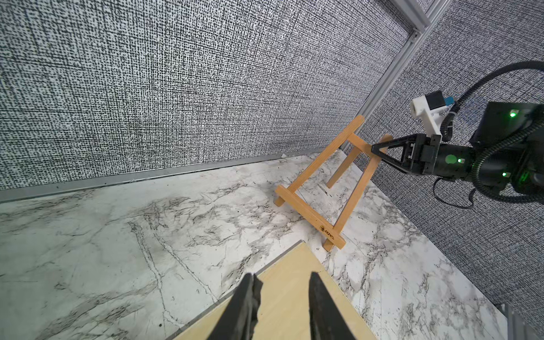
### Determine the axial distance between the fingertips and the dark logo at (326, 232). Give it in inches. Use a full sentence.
Depth-wise, along the approach, the dark logo at (326, 232) lies in front of the fingers by 9.8 inches.

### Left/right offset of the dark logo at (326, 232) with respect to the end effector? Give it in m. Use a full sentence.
The lateral move that lines the hand up with the dark logo at (326, 232) is 0.108 meters to the right.

